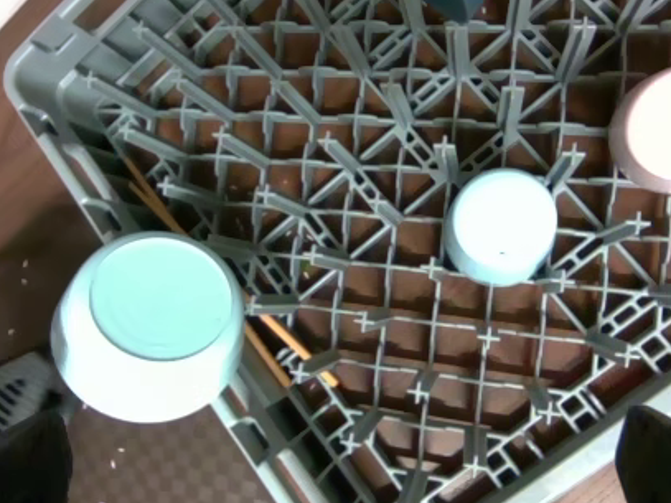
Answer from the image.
lens-to-spot at pixel 162,314 distance: 30.9 cm
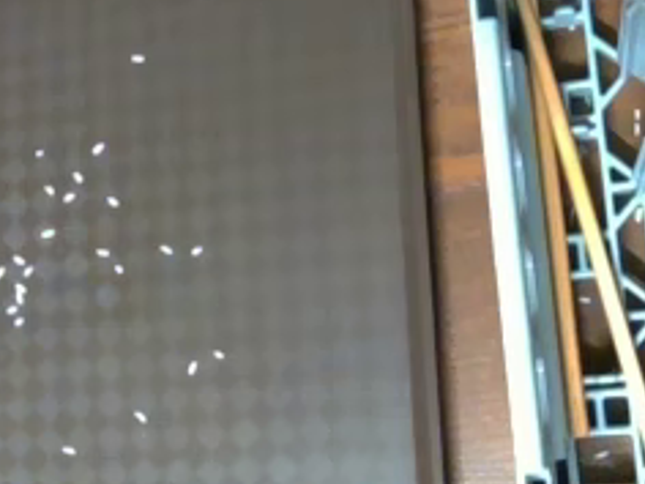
lens-to-spot at pixel 323,455 distance: 41.1 cm
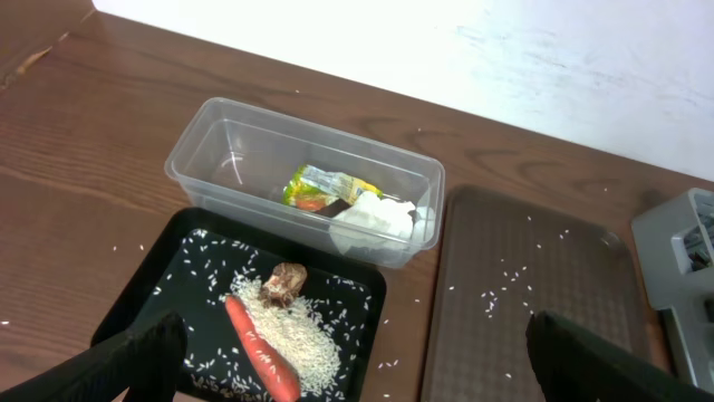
lens-to-spot at pixel 59,84 distance: 55.4 cm
